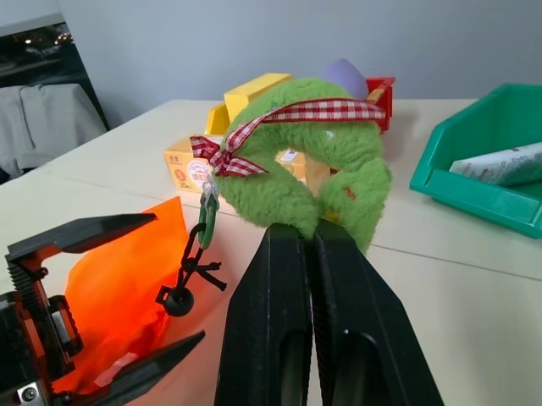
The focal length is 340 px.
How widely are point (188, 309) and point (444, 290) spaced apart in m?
0.197

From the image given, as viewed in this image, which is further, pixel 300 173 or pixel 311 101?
pixel 300 173

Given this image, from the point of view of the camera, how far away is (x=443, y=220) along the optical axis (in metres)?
0.324

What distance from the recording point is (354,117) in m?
0.100

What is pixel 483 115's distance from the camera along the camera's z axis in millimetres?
360

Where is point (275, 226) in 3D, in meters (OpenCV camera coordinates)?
(0.003, 0.007, 0.093)

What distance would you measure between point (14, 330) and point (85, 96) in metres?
1.114

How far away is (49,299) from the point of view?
0.185 metres

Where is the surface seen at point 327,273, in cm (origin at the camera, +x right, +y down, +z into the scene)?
(1.3, 1.5, 7.0)

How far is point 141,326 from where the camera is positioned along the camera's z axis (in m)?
0.261

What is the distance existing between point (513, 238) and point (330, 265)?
0.296 meters

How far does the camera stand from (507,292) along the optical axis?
248mm

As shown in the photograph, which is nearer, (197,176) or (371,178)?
(371,178)

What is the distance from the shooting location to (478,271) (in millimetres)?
267

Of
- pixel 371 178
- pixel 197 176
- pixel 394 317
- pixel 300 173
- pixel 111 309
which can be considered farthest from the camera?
pixel 197 176

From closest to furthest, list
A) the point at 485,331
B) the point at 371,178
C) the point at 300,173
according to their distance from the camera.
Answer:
the point at 371,178
the point at 485,331
the point at 300,173

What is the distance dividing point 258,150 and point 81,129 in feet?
3.660

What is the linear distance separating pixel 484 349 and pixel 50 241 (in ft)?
0.895

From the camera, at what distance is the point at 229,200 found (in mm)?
100

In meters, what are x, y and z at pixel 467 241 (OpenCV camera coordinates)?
(0.180, 0.035, 0.296)

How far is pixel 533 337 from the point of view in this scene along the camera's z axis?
21.8 centimetres

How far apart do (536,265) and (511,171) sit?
0.101 meters

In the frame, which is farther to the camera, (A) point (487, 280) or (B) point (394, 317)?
(A) point (487, 280)
